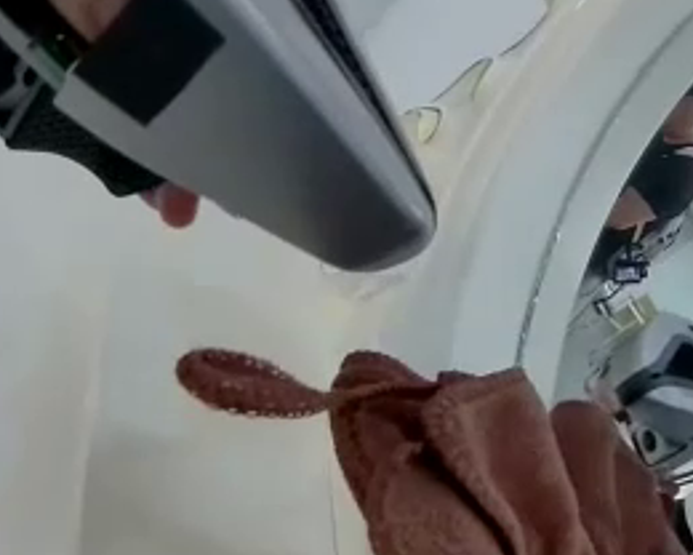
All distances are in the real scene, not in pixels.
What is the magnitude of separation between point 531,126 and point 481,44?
0.149 meters

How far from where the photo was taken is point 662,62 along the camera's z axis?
15.2cm

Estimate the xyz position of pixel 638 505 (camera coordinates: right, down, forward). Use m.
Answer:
(0.106, 0.083, 0.106)

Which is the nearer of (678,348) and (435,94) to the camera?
(678,348)

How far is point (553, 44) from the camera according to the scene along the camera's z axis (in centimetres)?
17.2

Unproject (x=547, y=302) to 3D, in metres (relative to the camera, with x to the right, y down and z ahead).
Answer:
(0.084, 0.008, 0.158)

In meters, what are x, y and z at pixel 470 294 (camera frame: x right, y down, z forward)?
(0.047, 0.006, 0.154)

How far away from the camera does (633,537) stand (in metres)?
0.101

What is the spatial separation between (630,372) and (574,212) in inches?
3.92

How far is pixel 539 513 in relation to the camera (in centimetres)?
8.7

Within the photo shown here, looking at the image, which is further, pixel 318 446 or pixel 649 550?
pixel 318 446

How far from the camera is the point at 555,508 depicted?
0.288ft

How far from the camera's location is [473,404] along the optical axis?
0.102m

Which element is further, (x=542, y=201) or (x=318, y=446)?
(x=318, y=446)

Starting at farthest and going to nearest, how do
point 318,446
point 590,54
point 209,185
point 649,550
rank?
point 318,446
point 590,54
point 649,550
point 209,185

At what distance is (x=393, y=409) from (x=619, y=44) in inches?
7.28

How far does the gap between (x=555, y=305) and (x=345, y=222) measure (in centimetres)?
11.8

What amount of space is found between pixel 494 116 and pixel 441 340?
11.2 centimetres

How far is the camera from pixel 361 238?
8.8cm

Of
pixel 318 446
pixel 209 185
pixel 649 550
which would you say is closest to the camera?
pixel 209 185

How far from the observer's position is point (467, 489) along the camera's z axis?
85mm

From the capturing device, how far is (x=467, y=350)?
15.0 centimetres

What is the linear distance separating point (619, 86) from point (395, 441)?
182 mm
